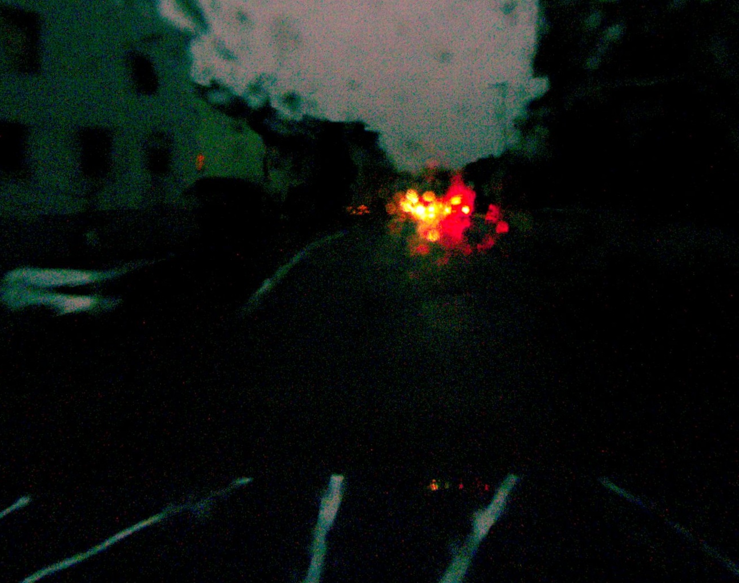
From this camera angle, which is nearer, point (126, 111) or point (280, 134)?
point (126, 111)

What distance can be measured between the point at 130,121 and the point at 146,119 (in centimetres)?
59

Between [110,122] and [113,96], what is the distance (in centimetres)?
73

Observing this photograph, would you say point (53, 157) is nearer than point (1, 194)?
No

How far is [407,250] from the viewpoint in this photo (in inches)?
677

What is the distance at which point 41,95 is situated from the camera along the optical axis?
441 inches

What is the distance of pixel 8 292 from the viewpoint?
28.7ft

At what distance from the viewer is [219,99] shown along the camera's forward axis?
106ft

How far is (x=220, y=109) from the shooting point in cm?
3103

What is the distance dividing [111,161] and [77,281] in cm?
506

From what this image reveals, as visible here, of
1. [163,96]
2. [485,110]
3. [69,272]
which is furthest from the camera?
[485,110]

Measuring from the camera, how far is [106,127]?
13.1m

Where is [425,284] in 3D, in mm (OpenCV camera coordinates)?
(1072, -160, 10120)

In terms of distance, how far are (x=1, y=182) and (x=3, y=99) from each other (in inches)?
72.0

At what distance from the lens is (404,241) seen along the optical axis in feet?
69.5

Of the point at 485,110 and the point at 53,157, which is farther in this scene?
the point at 485,110

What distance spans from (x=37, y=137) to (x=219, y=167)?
2109 cm

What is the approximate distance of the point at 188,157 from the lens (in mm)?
16207

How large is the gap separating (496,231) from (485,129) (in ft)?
27.3

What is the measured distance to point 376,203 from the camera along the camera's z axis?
2205 inches

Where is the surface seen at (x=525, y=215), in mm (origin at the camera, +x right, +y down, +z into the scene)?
(6004, -2941, 20124)

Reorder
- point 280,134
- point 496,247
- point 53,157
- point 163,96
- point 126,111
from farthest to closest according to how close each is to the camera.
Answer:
1. point 280,134
2. point 496,247
3. point 163,96
4. point 126,111
5. point 53,157

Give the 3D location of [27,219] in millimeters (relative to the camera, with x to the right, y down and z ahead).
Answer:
(-7778, -1607, 11277)
